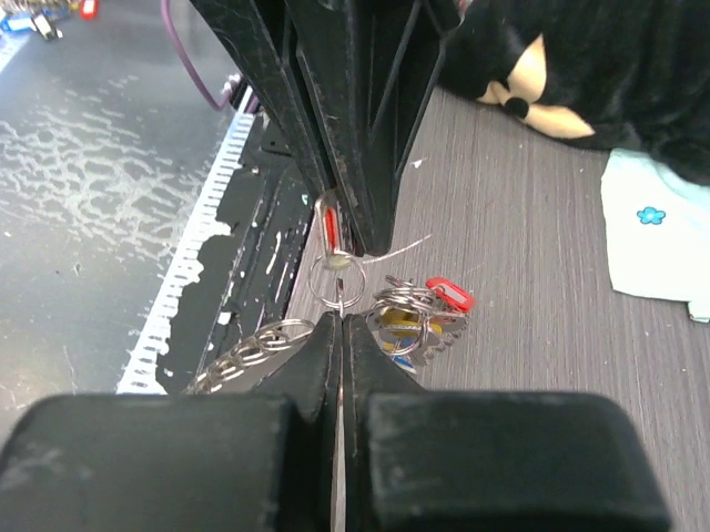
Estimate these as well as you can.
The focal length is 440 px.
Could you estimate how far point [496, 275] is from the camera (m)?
About 0.441 m
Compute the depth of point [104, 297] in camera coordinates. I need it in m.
About 0.432 m
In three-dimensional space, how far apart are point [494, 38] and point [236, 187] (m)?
About 0.325 m
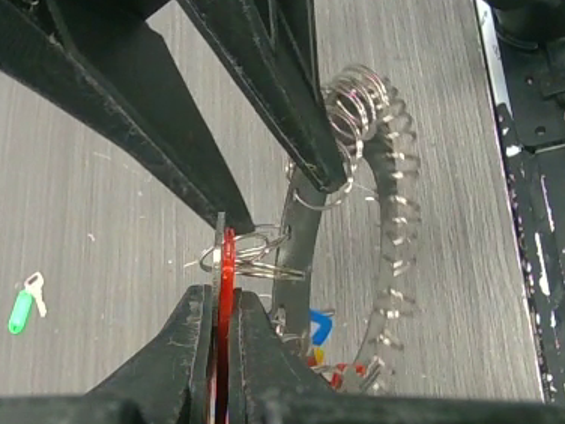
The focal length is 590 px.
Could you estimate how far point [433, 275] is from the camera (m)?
About 0.425 m
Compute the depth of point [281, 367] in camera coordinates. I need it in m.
About 0.091 m
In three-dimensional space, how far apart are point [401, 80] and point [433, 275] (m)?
About 0.163 m
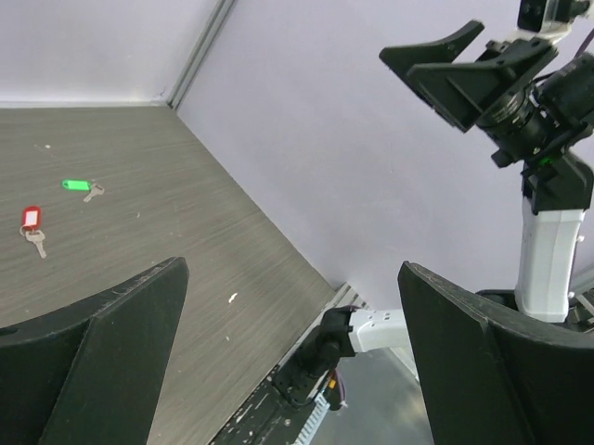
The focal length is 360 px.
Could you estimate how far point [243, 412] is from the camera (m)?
About 0.586 m
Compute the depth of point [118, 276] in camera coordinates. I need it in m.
About 0.605 m
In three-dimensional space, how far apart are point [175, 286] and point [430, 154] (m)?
About 0.770 m
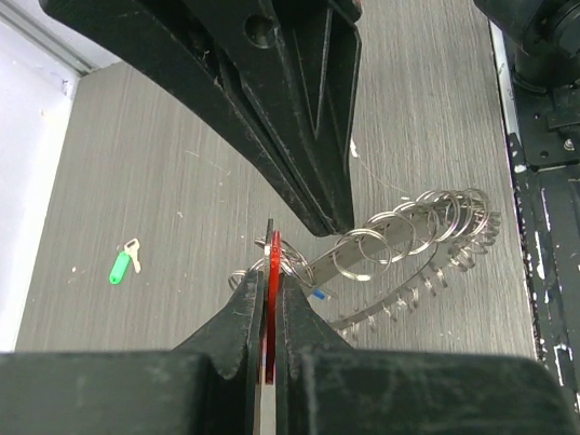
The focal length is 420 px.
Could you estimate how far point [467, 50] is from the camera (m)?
About 0.463 m
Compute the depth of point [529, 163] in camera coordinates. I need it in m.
About 0.386 m
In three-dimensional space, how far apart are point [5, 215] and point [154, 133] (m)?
About 0.294 m
